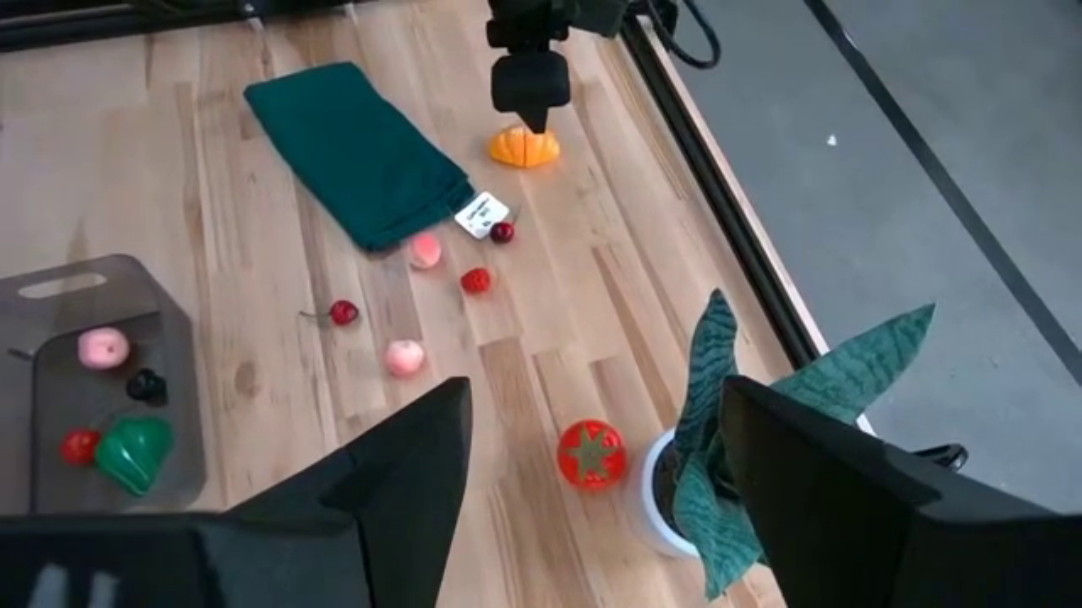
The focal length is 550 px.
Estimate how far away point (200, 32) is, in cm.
62.9
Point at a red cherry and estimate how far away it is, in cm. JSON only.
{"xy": [80, 441], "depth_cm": 41.3}
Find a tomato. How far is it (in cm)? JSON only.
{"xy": [592, 455], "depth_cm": 42.1}
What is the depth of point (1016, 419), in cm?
152.4
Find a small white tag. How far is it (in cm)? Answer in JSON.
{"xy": [486, 211], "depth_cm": 55.2}
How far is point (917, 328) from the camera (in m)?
0.28
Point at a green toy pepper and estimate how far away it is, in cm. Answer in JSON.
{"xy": [137, 441], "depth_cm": 39.5}
